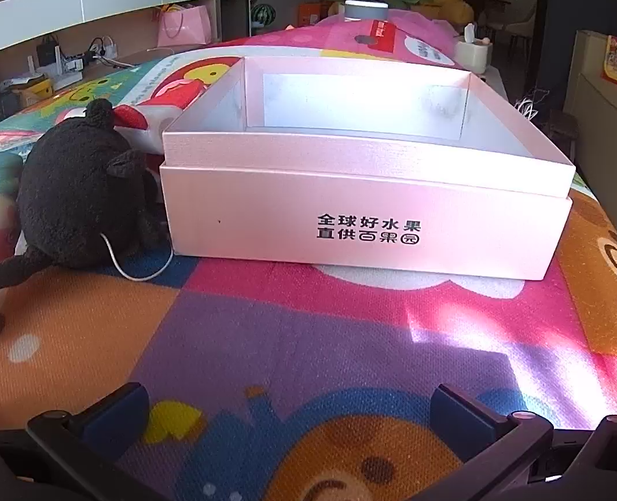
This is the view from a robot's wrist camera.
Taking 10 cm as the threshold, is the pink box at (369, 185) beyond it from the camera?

yes

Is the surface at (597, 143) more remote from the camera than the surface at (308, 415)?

yes

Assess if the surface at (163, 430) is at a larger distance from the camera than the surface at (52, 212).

no

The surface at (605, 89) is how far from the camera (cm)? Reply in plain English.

The camera sees the surface at (605, 89) at a depth of 134.8 cm.

